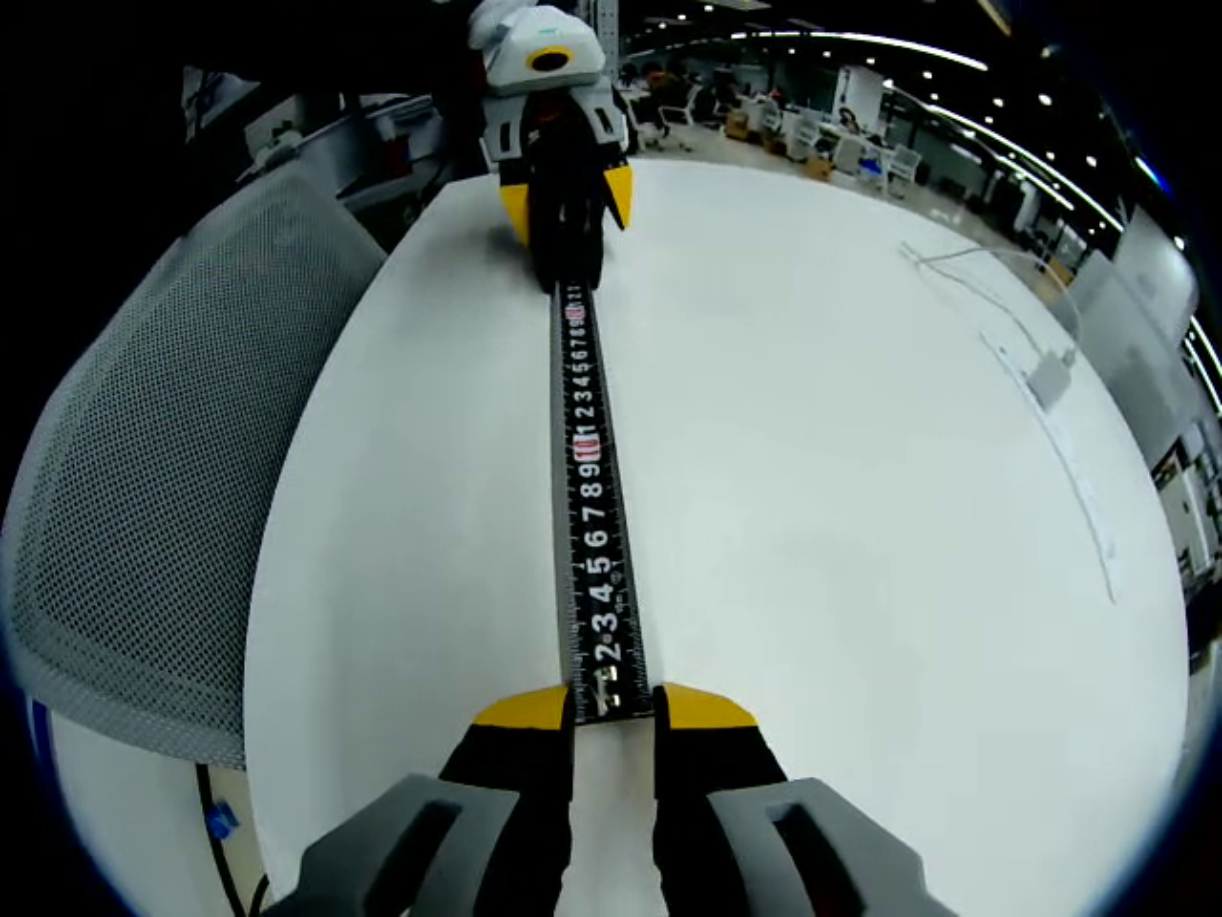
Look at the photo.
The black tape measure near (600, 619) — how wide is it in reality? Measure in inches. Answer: 1.0
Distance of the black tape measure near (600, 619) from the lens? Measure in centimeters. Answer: 12.7
